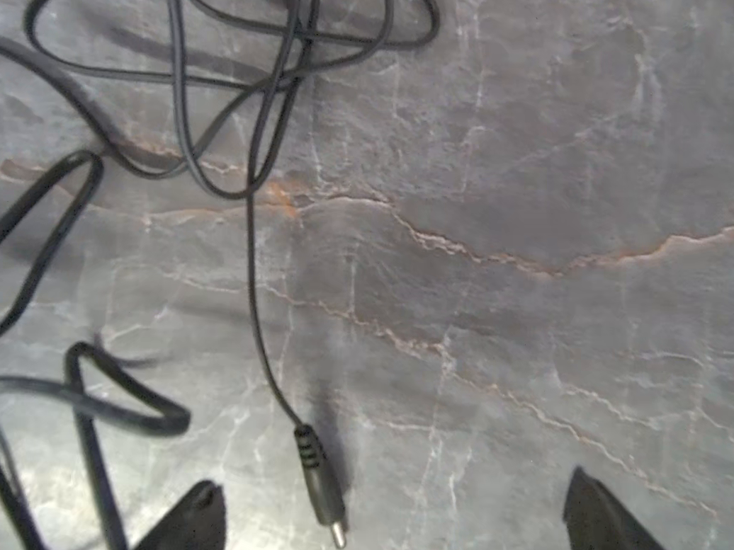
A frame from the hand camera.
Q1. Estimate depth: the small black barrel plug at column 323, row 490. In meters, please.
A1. 0.132 meters

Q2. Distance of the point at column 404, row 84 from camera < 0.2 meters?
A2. yes

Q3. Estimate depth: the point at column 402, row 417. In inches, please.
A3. 5.3 inches

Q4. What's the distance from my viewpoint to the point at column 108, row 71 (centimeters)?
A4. 11.2 centimeters

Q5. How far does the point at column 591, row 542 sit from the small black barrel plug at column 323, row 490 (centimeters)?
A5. 7.2 centimeters

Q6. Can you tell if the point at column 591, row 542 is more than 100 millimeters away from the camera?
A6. no

